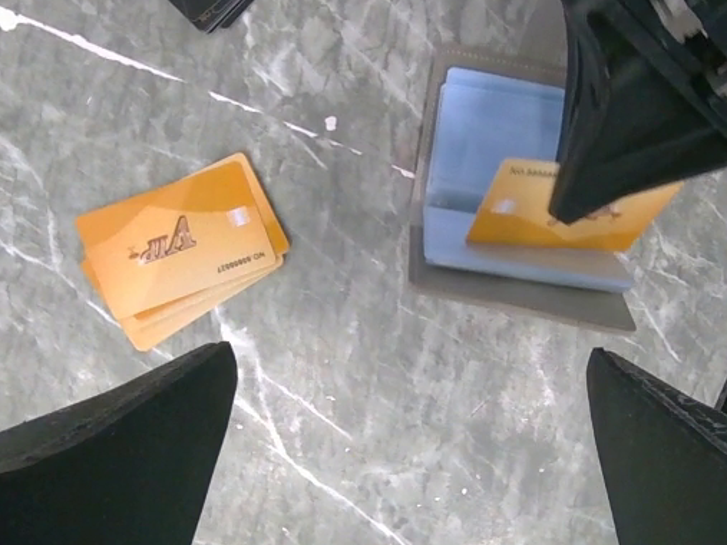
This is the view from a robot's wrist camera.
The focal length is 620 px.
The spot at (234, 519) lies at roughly 33.7 centimetres from the camera.
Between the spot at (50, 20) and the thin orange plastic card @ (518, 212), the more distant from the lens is the spot at (50, 20).
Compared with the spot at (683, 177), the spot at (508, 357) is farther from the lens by 10.5 centimetres.
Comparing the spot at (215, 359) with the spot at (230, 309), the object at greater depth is the spot at (230, 309).
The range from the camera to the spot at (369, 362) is 32.9 centimetres.
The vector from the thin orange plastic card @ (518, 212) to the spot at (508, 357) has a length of 9.9 centimetres.
